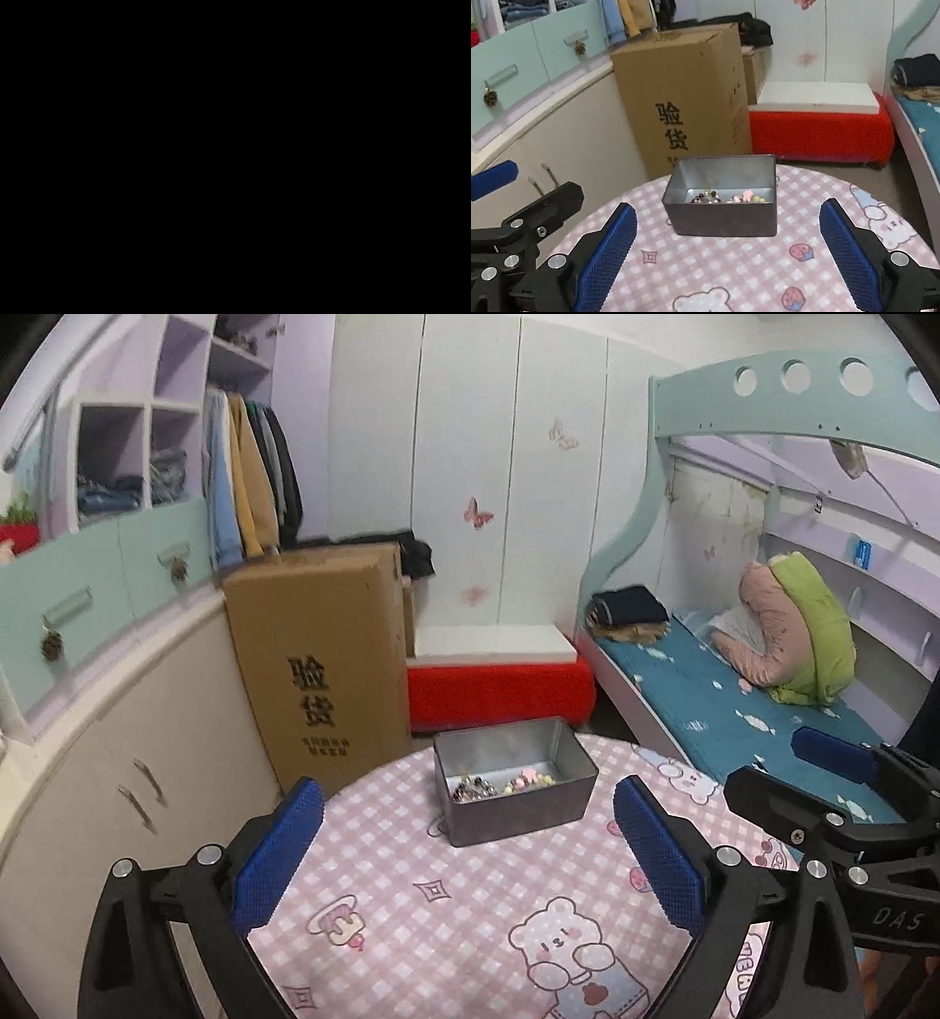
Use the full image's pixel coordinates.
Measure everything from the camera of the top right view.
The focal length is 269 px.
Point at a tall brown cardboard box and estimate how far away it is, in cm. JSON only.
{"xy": [686, 92], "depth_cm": 96.1}
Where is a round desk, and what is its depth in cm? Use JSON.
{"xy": [756, 287], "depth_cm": 27.9}
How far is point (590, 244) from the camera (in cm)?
8.3
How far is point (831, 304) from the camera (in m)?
0.242
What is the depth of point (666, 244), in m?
0.351
